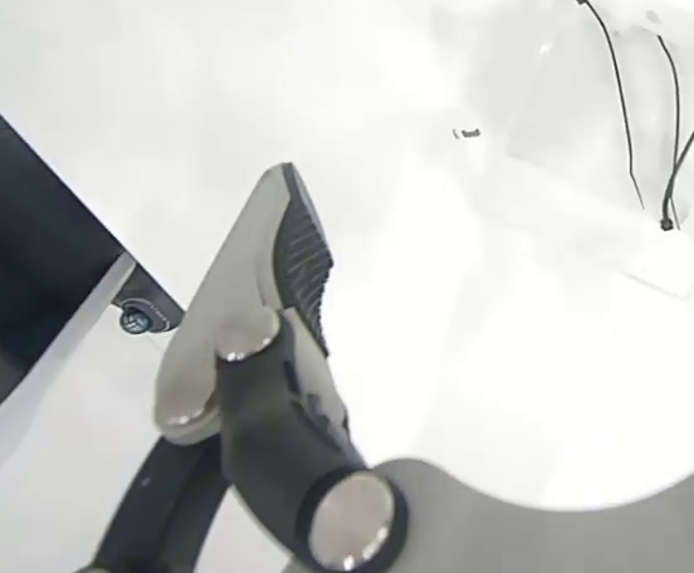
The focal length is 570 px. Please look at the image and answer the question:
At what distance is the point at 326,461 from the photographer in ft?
0.262

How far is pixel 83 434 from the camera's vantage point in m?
2.133

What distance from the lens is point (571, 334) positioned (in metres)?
0.282

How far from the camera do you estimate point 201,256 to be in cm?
34.8

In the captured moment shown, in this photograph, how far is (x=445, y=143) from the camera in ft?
0.791

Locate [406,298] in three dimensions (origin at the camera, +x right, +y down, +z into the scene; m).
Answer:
(0.031, 0.006, 0.310)

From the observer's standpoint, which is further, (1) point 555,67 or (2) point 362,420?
(2) point 362,420

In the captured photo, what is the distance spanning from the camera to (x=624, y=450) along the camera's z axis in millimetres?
322

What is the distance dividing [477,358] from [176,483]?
9.40 inches

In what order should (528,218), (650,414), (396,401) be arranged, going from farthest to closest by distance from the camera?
1. (396,401)
2. (650,414)
3. (528,218)

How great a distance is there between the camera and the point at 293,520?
0.253 ft

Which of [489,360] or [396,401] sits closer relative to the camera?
[489,360]

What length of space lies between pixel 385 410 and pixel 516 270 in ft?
0.456

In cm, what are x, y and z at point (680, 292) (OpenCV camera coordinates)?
(15.0, 0.9, 23.8)

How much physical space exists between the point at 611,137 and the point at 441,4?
0.284 feet

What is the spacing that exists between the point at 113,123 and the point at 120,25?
52 millimetres

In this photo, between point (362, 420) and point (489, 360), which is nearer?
point (489, 360)

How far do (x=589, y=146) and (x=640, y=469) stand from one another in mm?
211

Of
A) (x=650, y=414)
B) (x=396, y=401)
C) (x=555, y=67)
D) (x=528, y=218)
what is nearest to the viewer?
(x=555, y=67)

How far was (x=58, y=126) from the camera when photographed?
1.064 ft

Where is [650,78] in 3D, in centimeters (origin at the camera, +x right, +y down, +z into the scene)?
(10.9, -7.4, 18.2)

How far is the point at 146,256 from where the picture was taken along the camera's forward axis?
36.4 cm

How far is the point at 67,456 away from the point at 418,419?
205.7 cm
